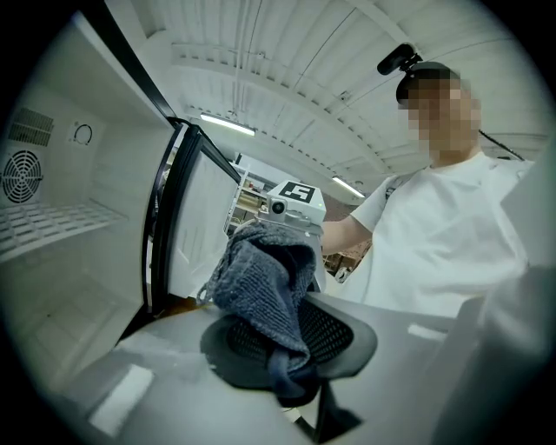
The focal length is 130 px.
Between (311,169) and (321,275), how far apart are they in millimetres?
3880

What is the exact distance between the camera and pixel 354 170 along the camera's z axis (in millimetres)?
2945

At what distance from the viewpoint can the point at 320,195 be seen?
20.9 centimetres

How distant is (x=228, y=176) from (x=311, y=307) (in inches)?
19.83

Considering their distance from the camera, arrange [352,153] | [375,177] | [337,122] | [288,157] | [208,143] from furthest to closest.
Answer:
[288,157], [375,177], [352,153], [337,122], [208,143]

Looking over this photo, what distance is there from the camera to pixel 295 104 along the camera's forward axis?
58.35 inches

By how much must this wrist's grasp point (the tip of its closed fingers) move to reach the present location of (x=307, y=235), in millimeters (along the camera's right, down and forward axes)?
(27, -42, 68)

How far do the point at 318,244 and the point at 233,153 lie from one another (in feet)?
13.651

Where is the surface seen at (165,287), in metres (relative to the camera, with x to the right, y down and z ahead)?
(-0.296, 0.152, 0.249)

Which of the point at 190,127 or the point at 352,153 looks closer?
the point at 190,127

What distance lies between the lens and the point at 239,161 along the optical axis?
11.142 ft

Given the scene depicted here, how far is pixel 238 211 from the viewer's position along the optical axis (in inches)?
129.62

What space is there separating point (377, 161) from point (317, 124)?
4.409ft

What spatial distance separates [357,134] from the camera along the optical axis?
1778 millimetres

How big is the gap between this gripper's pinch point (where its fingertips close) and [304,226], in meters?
0.102

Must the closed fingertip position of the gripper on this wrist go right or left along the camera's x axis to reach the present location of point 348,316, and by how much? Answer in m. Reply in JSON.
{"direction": "right", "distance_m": 0.028}

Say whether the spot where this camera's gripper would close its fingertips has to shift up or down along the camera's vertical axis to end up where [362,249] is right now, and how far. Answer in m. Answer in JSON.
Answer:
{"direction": "down", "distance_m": 0.563}

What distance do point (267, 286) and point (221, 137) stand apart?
4.054 m

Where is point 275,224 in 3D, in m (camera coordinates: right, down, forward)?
(-0.010, -0.003, 0.183)

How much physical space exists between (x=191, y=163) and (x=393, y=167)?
128.82 inches

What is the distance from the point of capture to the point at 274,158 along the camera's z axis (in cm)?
330.0

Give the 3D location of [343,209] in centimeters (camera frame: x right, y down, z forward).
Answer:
(206.7, -58.4, 421.7)

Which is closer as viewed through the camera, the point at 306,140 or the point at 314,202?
the point at 314,202

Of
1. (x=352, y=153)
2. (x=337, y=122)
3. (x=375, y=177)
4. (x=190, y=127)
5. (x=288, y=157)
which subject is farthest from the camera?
(x=288, y=157)

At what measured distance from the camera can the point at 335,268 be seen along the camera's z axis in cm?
345.1

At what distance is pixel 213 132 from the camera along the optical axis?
2.815 m
